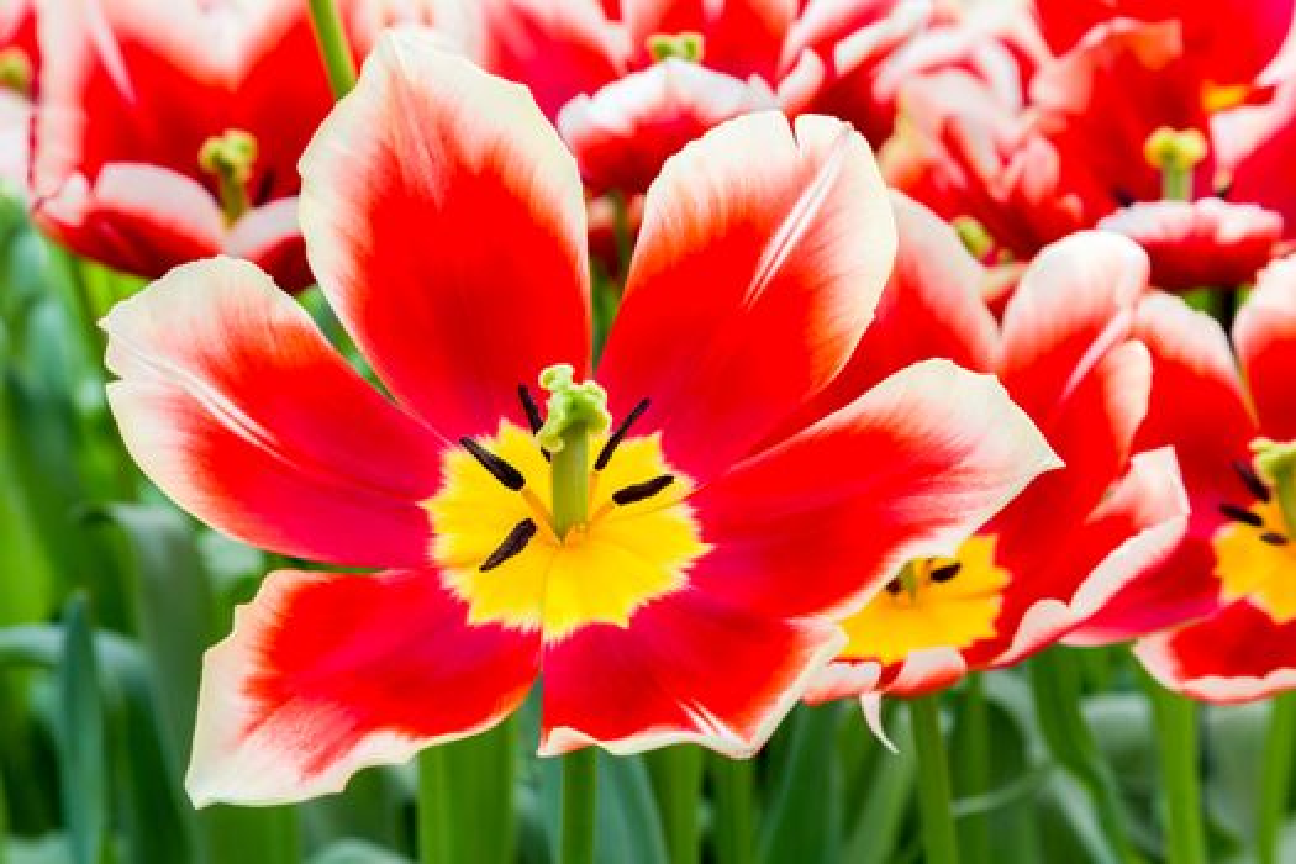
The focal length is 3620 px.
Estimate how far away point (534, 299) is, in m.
0.471
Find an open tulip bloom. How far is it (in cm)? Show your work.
Location: (564, 475)
Opposite edges: (164, 490), (986, 378)
Size in pixels = sqrt((986 - 164)^2 + (490 - 378)^2) = 830 px
Physical size ≈ 10.3 cm
Depth = focal length * physical size / size in pixels = 3620 * 10.3 / 830 = 44.9 cm
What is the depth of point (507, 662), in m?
0.447
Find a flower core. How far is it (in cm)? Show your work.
Location: (569, 564)
Opposite edges: (435, 534), (699, 536)
Size in pixels = sqrt((699 - 435)^2 + (536 - 534)^2) = 264 px
Physical size ≈ 3.4 cm
Depth = focal length * physical size / size in pixels = 3620 * 3.4 / 264 = 46.6 cm
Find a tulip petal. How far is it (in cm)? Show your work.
Location: (450, 233)
Opposite edges: (396, 30), (494, 425)
Size in pixels = sqrt((494 - 396)^2 + (425 - 30)^2) = 407 px
Physical size ≈ 5.1 cm
Depth = focal length * physical size / size in pixels = 3620 * 5.1 / 407 = 45.4 cm
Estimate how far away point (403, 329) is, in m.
0.467
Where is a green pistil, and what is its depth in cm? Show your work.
Location: (571, 440)
Opposite edges: (564, 534), (571, 369)
Size in pixels = sqrt((571 - 564)^2 + (534 - 369)^2) = 165 px
Physical size ≈ 2.1 cm
Depth = focal length * physical size / size in pixels = 3620 * 2.1 / 165 = 46.1 cm
